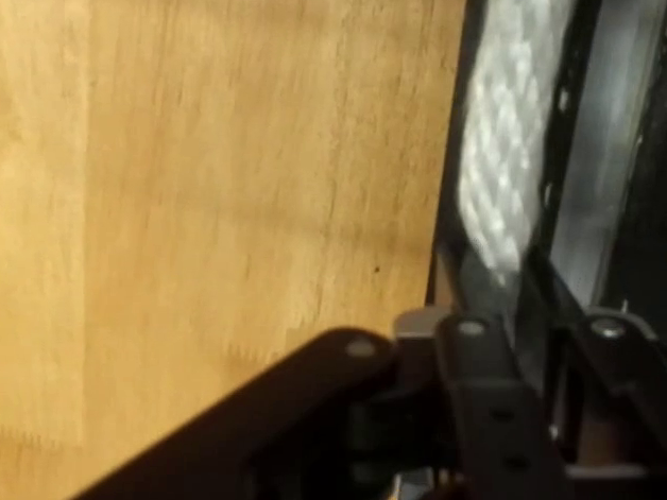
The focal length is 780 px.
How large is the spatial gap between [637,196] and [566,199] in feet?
0.050

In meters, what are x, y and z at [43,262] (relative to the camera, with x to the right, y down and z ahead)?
(-0.104, 0.004, 0.285)

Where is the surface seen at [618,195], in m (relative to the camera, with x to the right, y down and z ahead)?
(0.063, -0.012, 0.170)

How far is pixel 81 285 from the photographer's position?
0.285 metres

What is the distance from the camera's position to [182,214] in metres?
0.263

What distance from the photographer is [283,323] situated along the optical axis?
26.9cm

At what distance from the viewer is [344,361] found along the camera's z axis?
0.117 meters

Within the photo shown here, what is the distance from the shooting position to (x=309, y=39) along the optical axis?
0.230 m

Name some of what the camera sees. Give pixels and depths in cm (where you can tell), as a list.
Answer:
- shiny groove (625,52): 15.9 cm
- rope (524,20)

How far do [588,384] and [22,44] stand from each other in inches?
8.41

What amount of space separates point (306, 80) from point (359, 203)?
4.2cm

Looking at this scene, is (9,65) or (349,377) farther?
(9,65)

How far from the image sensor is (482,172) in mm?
156

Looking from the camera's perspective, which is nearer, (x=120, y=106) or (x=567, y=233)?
(x=567, y=233)

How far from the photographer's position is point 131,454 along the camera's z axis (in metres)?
0.309

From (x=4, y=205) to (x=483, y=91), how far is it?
19.4 centimetres

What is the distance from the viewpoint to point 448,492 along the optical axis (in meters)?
0.093

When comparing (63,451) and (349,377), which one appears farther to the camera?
(63,451)
